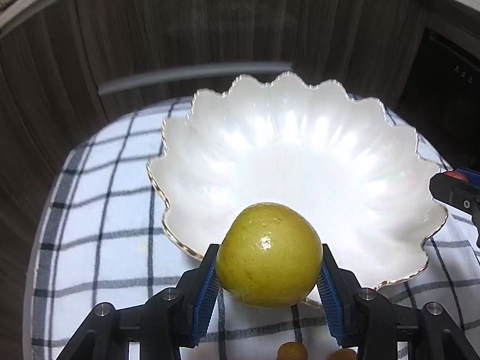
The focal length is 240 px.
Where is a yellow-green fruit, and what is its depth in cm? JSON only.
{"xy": [269, 256], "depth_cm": 8.3}
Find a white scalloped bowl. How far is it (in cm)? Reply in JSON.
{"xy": [320, 152], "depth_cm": 29.2}
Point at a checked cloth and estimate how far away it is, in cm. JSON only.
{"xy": [102, 248], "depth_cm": 19.0}
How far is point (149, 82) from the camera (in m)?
0.550
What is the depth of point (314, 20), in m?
0.499
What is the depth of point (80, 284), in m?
0.162
